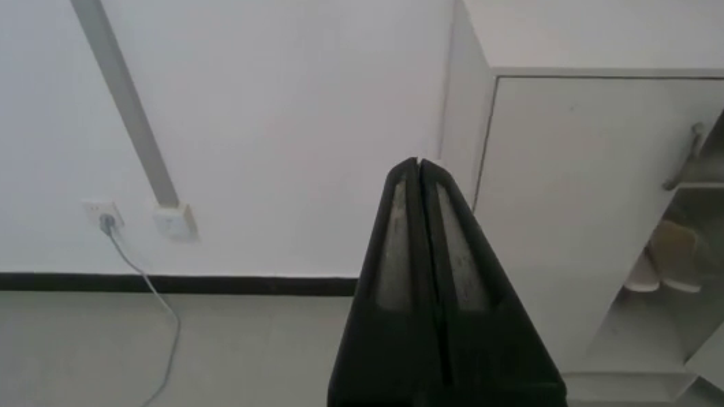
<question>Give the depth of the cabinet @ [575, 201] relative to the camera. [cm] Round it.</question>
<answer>62 cm.</answer>
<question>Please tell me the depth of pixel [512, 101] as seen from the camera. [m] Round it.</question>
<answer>0.51 m.</answer>
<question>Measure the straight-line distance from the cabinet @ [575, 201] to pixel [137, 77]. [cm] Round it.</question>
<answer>83 cm.</answer>
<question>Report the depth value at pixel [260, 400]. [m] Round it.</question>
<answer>1.13 m.</answer>
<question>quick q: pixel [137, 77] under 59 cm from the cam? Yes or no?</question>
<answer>No.</answer>
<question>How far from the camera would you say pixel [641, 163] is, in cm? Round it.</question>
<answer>57 cm.</answer>
